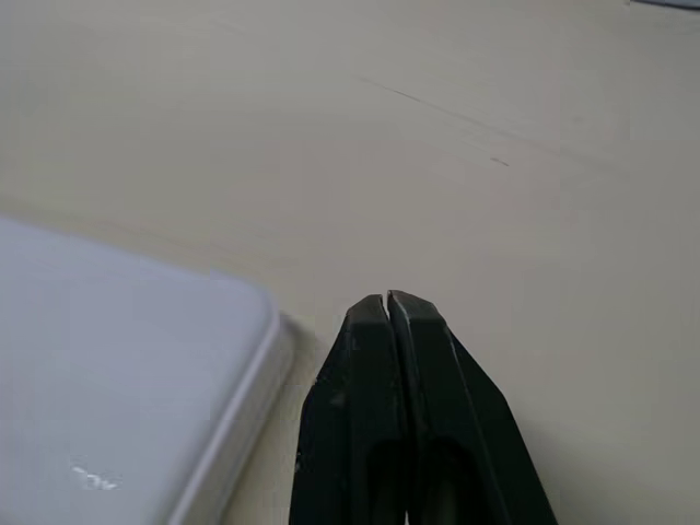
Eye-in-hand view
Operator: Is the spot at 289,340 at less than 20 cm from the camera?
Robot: yes
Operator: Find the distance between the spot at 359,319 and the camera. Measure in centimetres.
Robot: 7.8 cm
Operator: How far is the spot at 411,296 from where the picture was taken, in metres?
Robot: 0.087 m
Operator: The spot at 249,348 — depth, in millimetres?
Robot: 137 mm
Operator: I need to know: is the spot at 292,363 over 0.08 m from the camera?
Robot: yes
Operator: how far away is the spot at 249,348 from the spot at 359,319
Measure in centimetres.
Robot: 7.0 cm
